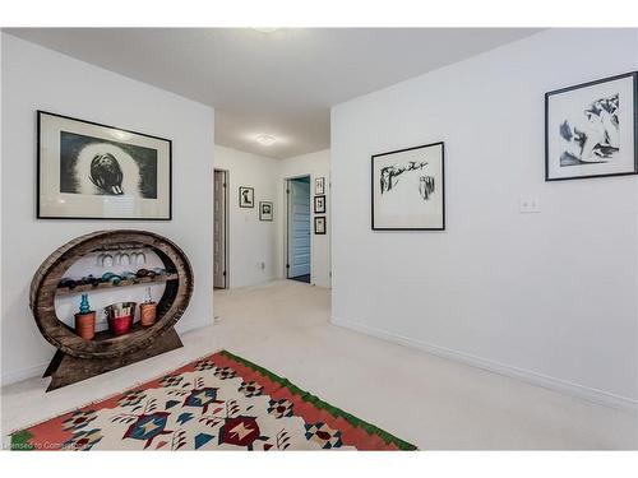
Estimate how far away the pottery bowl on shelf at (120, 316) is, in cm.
224.8
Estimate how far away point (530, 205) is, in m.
1.951
